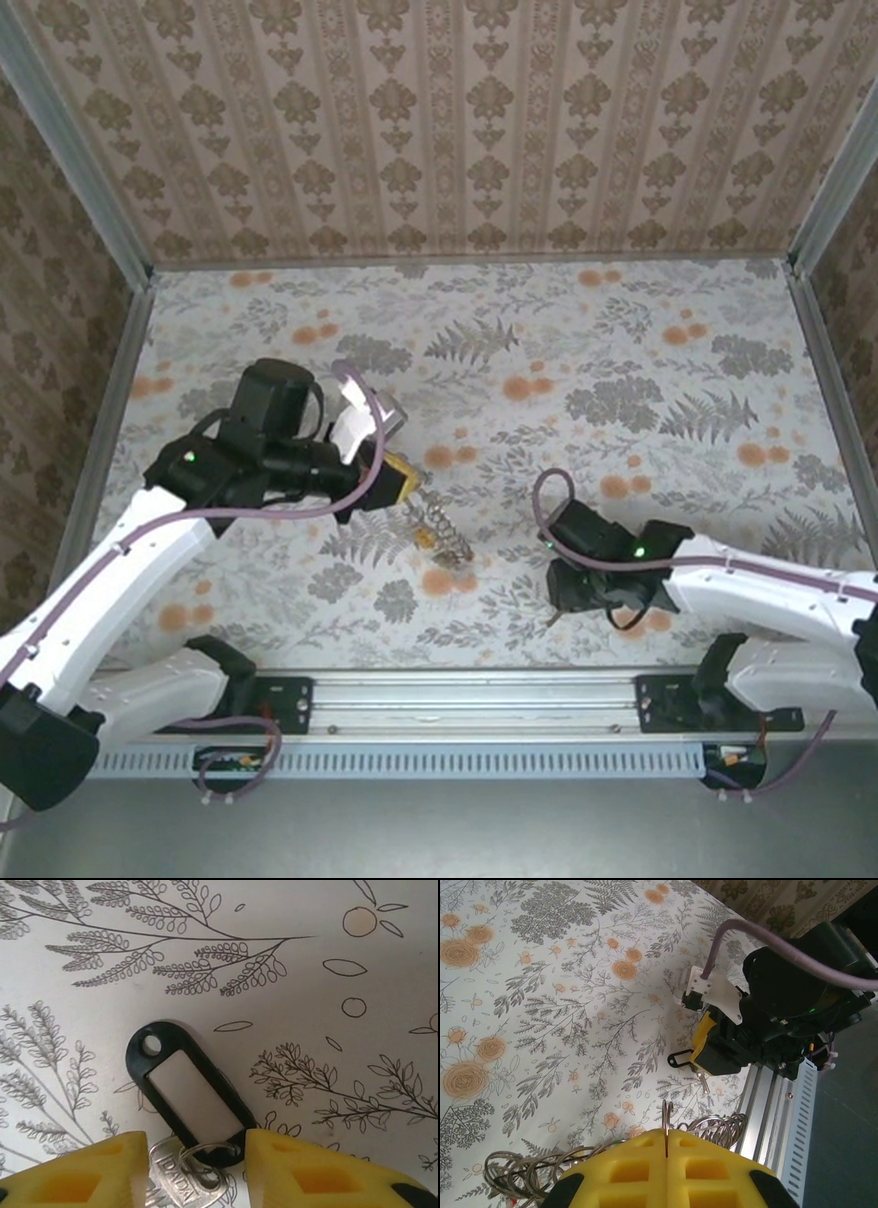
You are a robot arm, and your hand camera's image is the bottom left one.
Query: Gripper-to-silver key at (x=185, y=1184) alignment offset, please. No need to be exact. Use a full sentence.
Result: For a straight-on approach to the silver key at (x=185, y=1184), shift the end effector 0 in to the left and 1 in down.
